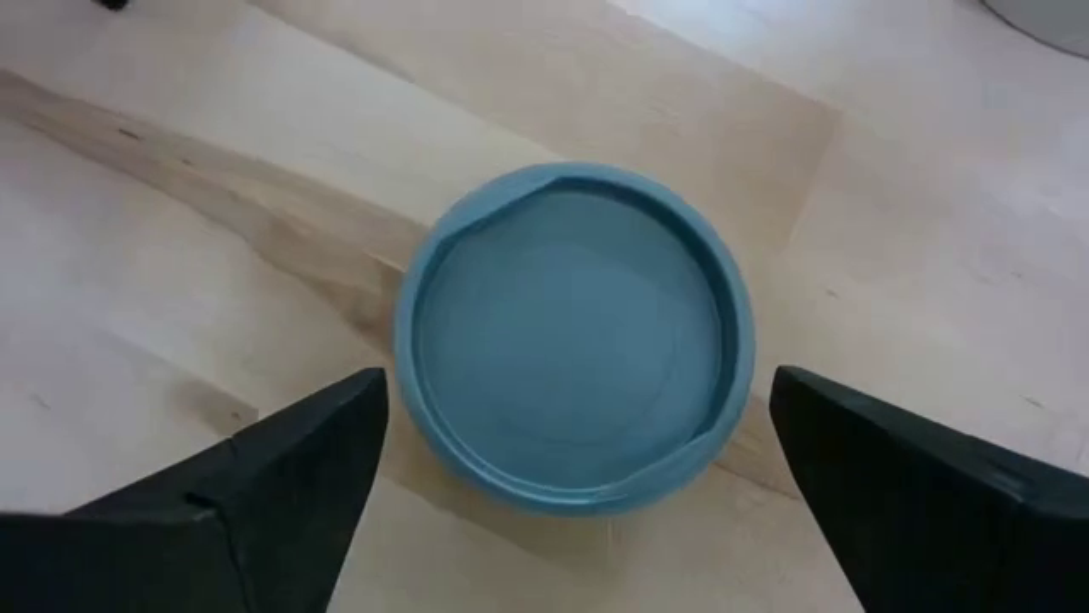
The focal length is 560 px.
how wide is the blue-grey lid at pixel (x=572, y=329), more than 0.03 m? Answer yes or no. yes
